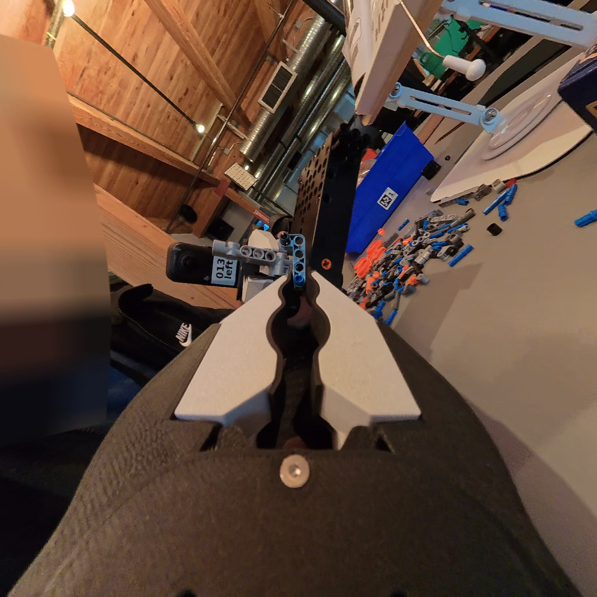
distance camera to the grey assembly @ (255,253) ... 165 millimeters.
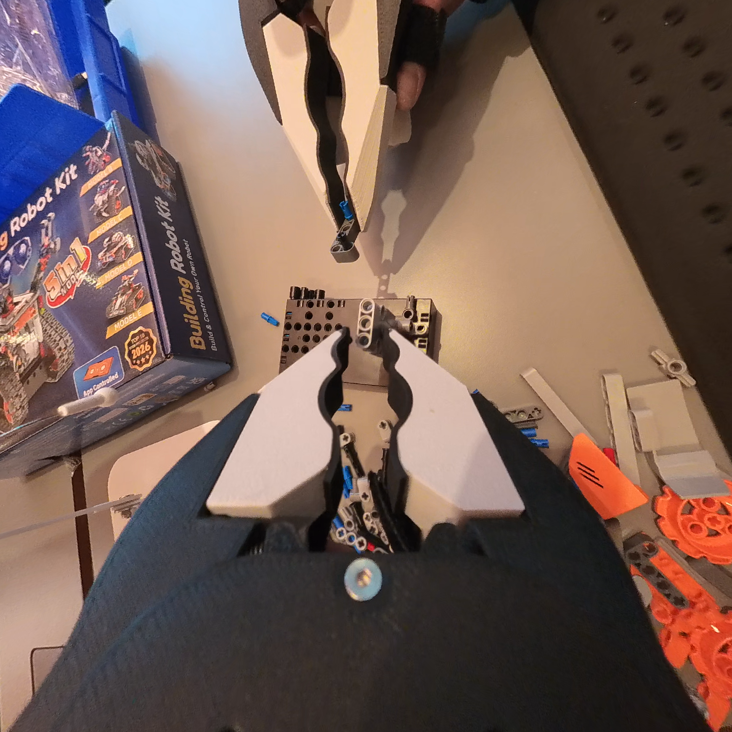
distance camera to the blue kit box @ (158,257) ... 231 millimeters.
